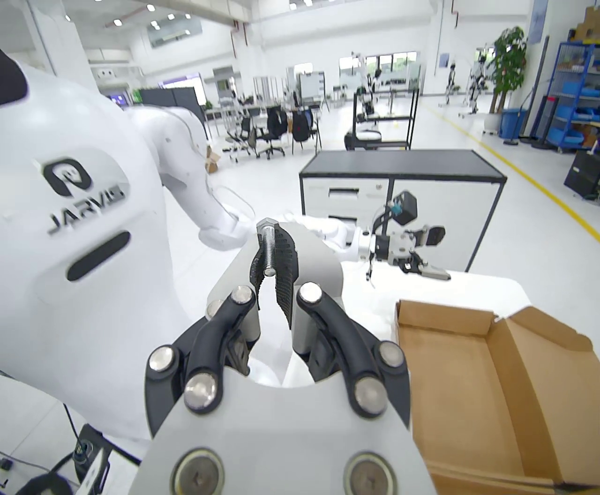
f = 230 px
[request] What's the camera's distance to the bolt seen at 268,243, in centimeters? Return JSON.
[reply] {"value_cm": 12.6}
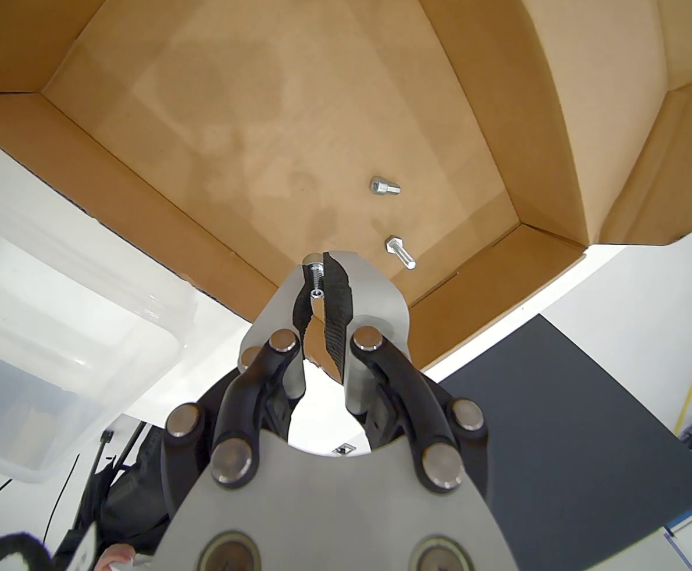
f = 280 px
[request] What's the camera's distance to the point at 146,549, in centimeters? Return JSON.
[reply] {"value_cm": 79.1}
